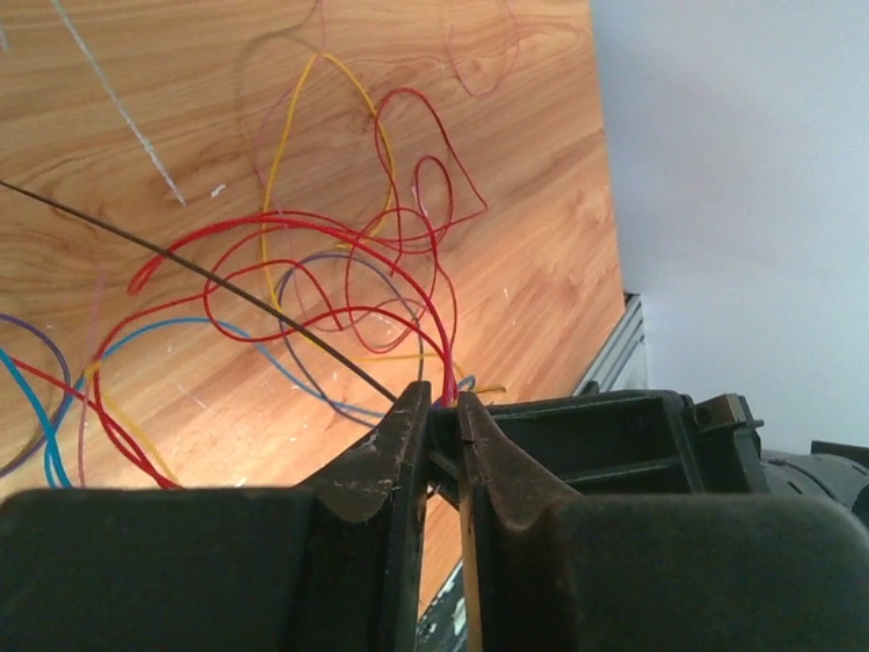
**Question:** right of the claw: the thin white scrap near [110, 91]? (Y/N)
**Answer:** N

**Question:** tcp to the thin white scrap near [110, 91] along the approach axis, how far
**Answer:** 13.2cm

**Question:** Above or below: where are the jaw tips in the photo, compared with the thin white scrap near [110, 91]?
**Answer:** below

